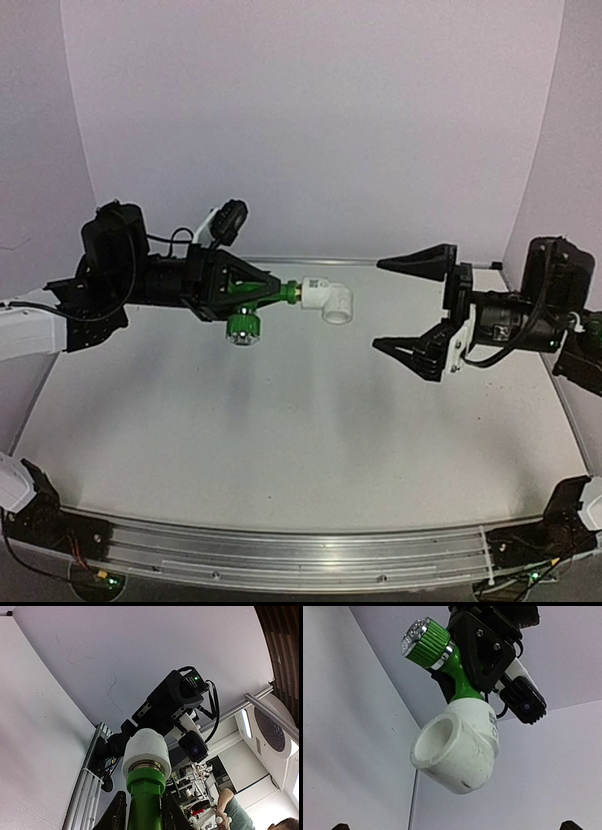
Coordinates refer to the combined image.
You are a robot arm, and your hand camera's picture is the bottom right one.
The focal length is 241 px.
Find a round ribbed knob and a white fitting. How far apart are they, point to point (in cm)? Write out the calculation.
Round ribbed knob: pixel (422, 642), depth ≈ 17.6 cm
White fitting: pixel (457, 748), depth ≈ 10.8 cm
Gap across the image ≈ 7.6 cm
Depth gap = 17.6 - 10.8 = 6.8 cm
Straight-line distance = √(gap across the image² + depth gap²) = √(7.6² + 6.8²) = 10.2 cm
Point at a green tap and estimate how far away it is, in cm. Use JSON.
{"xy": [459, 684], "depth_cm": 18.0}
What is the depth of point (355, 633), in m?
0.656
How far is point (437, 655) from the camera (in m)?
0.184
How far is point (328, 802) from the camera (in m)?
0.431
